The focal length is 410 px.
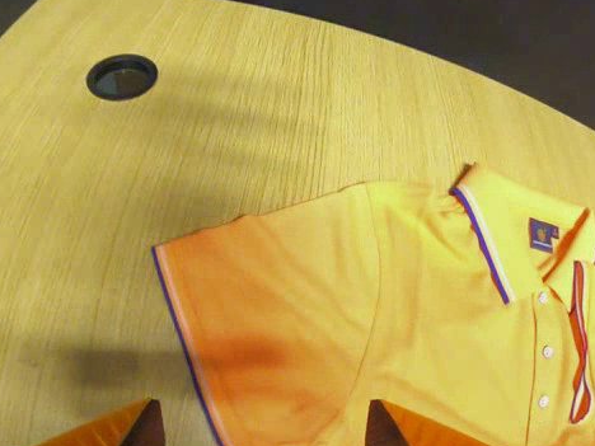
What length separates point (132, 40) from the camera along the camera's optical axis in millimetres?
298

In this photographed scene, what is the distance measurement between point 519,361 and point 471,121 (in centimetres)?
24.1

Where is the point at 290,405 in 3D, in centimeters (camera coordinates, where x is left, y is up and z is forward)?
(0.2, -12.1, 21.6)

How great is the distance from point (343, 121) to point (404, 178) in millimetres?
68

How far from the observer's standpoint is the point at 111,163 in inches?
9.65

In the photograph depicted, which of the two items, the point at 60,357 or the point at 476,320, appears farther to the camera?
the point at 476,320

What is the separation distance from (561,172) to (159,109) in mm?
388

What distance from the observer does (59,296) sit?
0.202m

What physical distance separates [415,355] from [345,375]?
0.163 feet

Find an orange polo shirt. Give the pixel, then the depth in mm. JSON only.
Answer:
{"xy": [416, 318], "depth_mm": 254}

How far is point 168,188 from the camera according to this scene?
24.9 centimetres

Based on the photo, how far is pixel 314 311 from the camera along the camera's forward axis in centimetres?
24.3

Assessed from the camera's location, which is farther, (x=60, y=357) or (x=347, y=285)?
(x=347, y=285)

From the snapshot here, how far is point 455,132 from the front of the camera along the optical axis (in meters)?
0.333

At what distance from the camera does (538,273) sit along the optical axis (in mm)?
291

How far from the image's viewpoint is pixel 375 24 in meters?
0.373

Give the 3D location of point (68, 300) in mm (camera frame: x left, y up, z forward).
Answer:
(131, -50, 203)

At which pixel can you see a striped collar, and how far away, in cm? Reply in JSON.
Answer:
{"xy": [487, 239], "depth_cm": 28.9}
